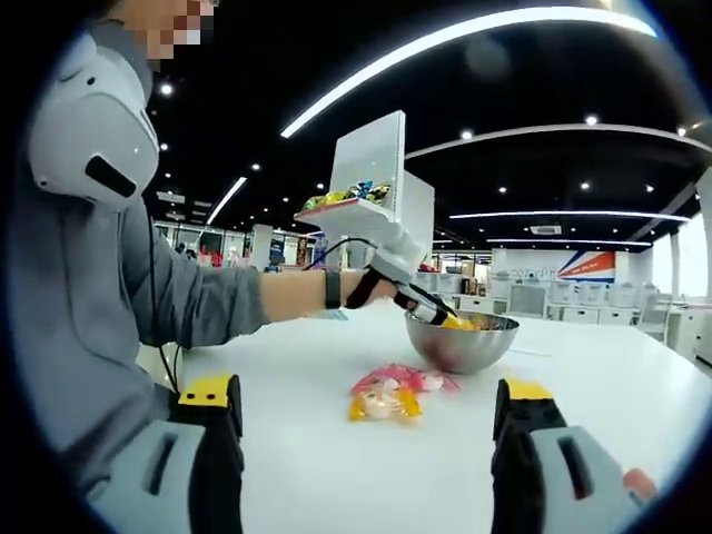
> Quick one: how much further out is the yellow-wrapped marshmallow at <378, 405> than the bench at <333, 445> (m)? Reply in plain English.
It's 0.05 m deeper.
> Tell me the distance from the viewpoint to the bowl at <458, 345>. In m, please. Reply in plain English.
About 0.28 m from the camera.
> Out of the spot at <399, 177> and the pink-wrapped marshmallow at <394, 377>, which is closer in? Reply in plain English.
Going with the pink-wrapped marshmallow at <394, 377>.
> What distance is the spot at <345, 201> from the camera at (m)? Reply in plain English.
It's 1.24 m away.
